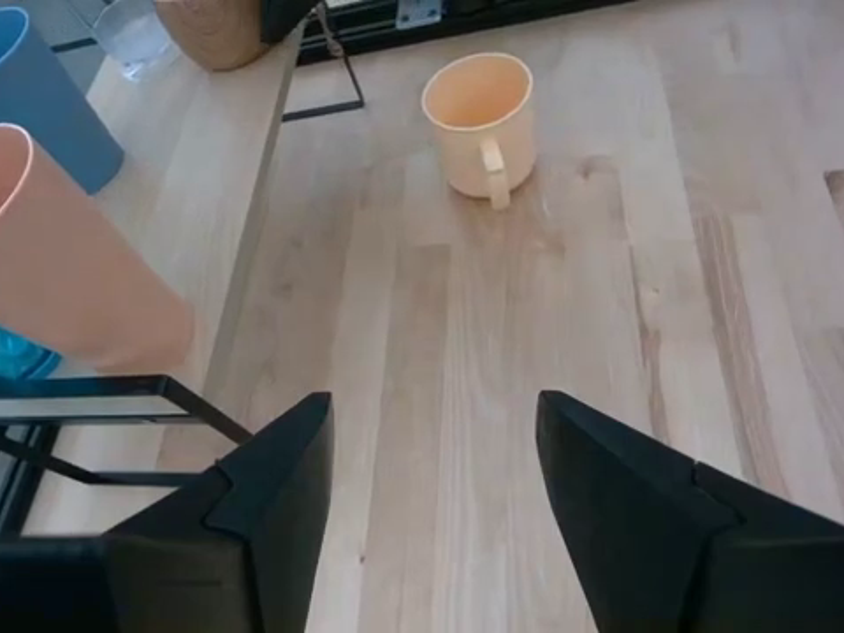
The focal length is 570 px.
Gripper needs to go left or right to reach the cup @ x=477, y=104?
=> Right.
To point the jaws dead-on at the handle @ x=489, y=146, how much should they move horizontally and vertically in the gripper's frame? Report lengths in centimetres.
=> Right 6.6 cm, then up 3.3 cm.
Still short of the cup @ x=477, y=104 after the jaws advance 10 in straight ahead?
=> Yep.
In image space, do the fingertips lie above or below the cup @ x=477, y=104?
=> Below.
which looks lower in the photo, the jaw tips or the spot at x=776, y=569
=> The spot at x=776, y=569.
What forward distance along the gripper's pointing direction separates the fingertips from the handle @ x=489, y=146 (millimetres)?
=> 347 mm.
